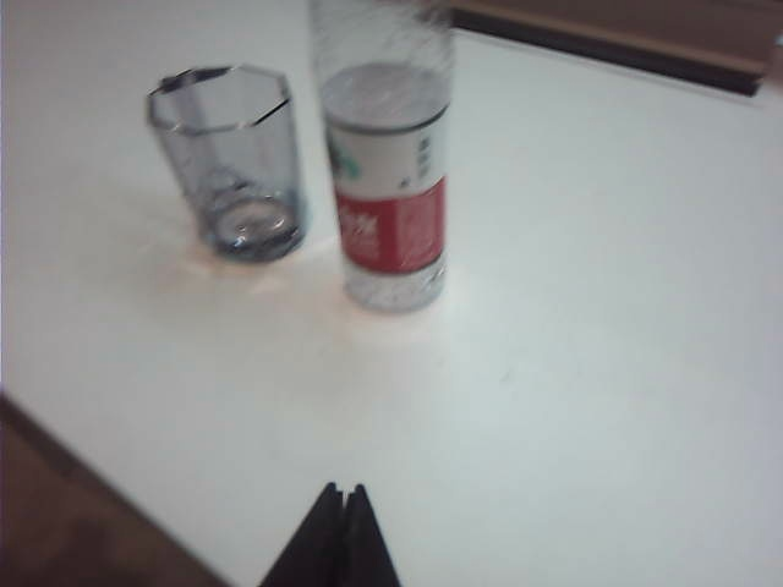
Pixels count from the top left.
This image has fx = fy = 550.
(1) What is the length of the mug at its widest or tallest, whichever is longer?
Solution: roughly 0.116 m
(2) Is a bottle visible? (yes/no)
Solution: yes
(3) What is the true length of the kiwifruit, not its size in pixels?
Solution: kiwifruit not found
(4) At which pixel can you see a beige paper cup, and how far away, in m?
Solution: can't see any beige paper cup
